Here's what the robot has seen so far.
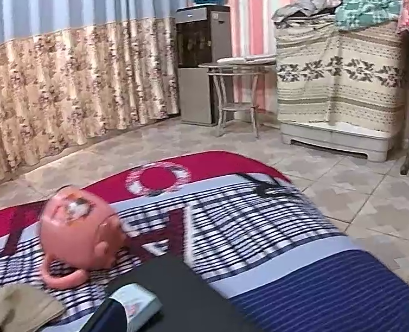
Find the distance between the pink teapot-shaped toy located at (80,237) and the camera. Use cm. roughly 28.9 centimeters
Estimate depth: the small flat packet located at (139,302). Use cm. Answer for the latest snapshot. roughly 23.3 centimeters
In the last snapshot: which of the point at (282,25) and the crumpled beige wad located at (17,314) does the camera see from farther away the point at (282,25)
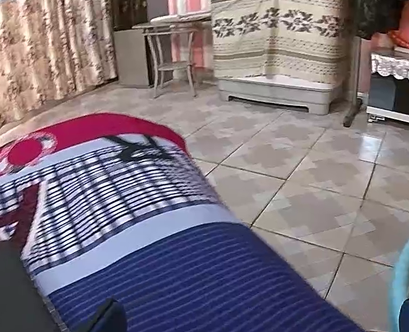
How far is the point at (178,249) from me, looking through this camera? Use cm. roughly 22.8 centimeters
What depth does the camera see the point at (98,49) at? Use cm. roughly 264.1 centimeters
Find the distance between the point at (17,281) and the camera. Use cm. roughly 19.9 centimeters
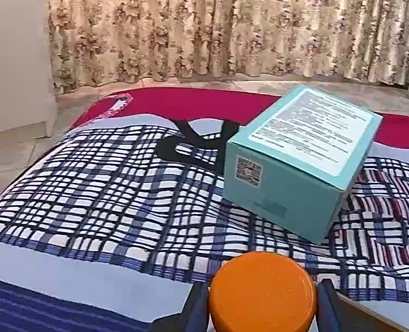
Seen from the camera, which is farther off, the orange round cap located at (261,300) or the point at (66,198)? the point at (66,198)
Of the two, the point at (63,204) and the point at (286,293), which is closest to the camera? the point at (286,293)
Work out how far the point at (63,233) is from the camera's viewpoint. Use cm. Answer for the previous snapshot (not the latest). roughly 26.3 centimeters
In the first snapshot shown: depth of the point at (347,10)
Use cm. roughly 159.3 centimeters
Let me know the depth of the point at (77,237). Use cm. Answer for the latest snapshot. roughly 17.4 centimeters
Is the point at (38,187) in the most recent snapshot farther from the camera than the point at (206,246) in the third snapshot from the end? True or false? false
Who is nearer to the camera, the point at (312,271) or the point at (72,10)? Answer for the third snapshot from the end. the point at (312,271)
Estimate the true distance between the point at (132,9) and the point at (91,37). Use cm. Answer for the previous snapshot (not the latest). roughly 42.0 centimeters
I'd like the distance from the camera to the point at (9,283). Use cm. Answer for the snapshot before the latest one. roughly 19.6 centimeters
